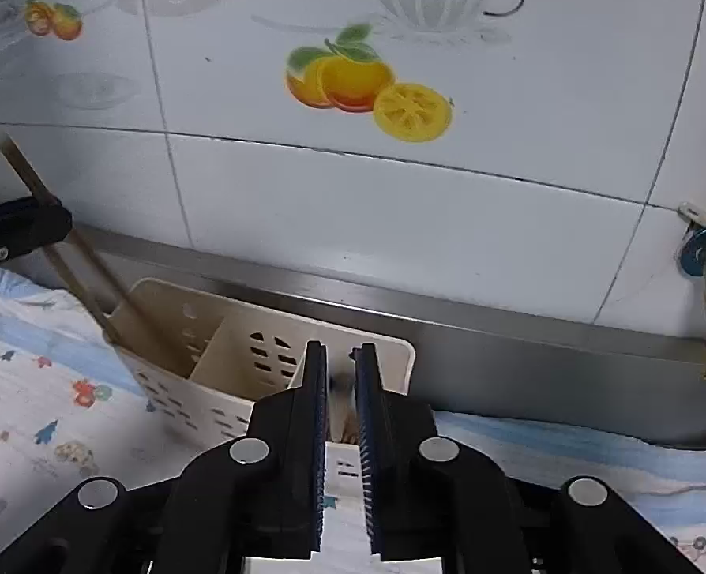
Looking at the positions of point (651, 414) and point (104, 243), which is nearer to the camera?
point (651, 414)

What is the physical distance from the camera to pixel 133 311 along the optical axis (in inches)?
12.43

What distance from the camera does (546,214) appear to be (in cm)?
28.9

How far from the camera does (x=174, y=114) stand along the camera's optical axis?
0.31 metres

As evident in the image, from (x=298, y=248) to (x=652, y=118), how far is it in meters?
0.26

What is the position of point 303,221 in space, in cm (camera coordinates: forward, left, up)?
(34.6, 3.5, 4.7)

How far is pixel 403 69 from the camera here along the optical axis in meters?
0.25

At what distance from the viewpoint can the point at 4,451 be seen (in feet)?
1.16

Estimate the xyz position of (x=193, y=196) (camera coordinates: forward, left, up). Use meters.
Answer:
(0.357, 0.124, 0.069)

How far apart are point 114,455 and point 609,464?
42.7cm

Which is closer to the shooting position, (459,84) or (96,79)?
(459,84)

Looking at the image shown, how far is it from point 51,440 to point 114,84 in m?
0.32

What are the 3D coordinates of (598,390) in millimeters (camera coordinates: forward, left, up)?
(354, -199, -88)

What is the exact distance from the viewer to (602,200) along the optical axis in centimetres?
26.9

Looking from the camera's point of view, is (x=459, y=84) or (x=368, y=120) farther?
(x=368, y=120)

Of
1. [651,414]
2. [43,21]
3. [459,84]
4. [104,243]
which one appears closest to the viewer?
[459,84]

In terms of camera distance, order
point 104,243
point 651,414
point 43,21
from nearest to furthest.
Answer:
point 43,21 → point 651,414 → point 104,243

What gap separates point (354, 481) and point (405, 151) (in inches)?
8.91

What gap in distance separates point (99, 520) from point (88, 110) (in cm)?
35.9

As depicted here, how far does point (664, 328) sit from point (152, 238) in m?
0.43

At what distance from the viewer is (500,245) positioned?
1.030ft

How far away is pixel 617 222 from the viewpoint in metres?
0.28

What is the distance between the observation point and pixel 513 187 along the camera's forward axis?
0.926 feet
